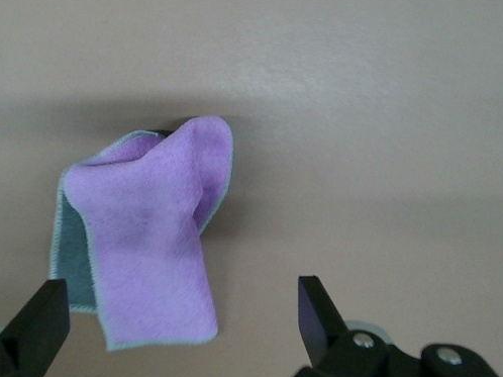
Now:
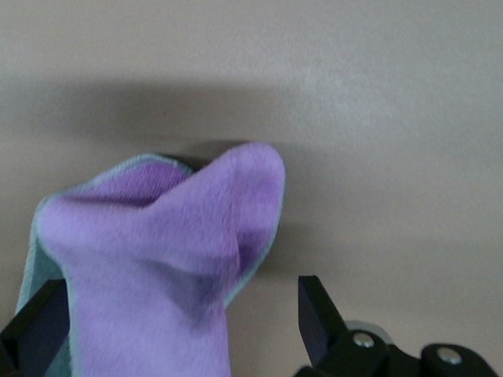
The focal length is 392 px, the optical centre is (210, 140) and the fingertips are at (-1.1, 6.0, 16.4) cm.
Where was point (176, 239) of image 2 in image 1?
[160, 175]
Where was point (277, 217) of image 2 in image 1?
[229, 167]
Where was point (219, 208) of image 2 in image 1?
[185, 154]
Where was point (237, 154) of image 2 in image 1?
[195, 120]
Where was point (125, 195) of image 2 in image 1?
[123, 159]
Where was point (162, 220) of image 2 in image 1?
[150, 169]
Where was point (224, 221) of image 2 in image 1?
[189, 163]
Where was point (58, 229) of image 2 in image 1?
[79, 184]
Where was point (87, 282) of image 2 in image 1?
[101, 224]
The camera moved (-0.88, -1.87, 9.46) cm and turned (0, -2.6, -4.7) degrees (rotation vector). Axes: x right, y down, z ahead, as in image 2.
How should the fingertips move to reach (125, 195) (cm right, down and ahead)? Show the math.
In image 1: (123, 159)
Lens distortion: small
Without the rotation = (123, 159) rotated by (0, 2.6, 4.7) degrees = (140, 152)
Disparity in y = 152 − 195 = -43 px
Pixels from centre = 152 − 140 = 12 px
Depth = (focal length × move down − pixels from centre × move ahead) ÷ disparity = (392 × (-1.87) − 12 × 9.46) ÷ (-43) = (-733.04 − 113.52) ÷ (-43) = -846.56 ÷ (-43) = 19.7 cm
Right of the camera = (x − centre x) × depth ÷ focal length = (125 − 210) × 19.7 ÷ 392 = -4.3 cm
Down from the camera = (y − centre y) × depth ÷ focal length = (195 − 140) × 19.7 ÷ 392 = 2.8 cm
Offset = (right, down, depth) − fingertips = (-4.3, 2.8, 19.7) − (-1.1, 6.0, 16.4) = (-3.2, -3.2, 3.3) cm
Between the fingers? no
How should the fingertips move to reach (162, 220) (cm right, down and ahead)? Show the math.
In image 1: (150, 169)
Lens distortion: small
Without the rotation = (150, 169) rotated by (0, 2.6, 4.7) degrees = (166, 165)
Disparity in y = 165 − 220 = -55 px
Pixels from centre = 165 − 140 = 25 px
Depth = (focal length × move down − pixels from centre × move ahead) ÷ disparity = (392 × (-1.87) − 25 × 9.46) ÷ (-55) = (-733.04 − 236.5) ÷ (-55) = -969.54 ÷ (-55) = 17.6 cm
Right of the camera = (x − centre x) × depth ÷ focal length = (162 − 210) × 17.6 ÷ 392 = -2.2 cm
Down from the camera = (y − centre y) × depth ÷ focal length = (220 − 140) × 17.6 ÷ 392 = 3.6 cm
Offset = (right, down, depth) − fingertips = (-2.2, 3.6, 17.6) − (-1.1, 6.0, 16.4) = (-1.1, -2.4, 1.2) cm
Between the fingers? no
